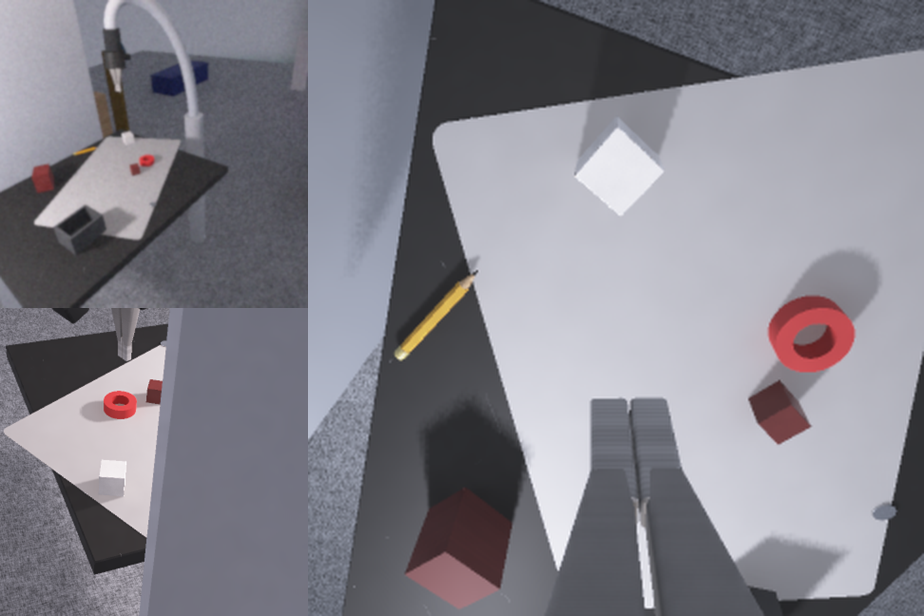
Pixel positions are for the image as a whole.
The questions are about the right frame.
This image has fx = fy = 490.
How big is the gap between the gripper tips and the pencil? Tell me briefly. Around 28.6cm to the pencil.
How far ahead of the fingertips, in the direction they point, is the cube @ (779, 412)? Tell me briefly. Looks like 20.4cm.
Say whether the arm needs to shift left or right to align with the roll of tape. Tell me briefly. Right, as far as I can tell.
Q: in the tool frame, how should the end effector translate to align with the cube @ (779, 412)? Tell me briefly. 14.1cm right and 17.6cm down, roughly.
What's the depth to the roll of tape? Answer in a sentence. I'd say 38.4cm.
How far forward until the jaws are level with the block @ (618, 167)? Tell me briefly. 19.5cm more.
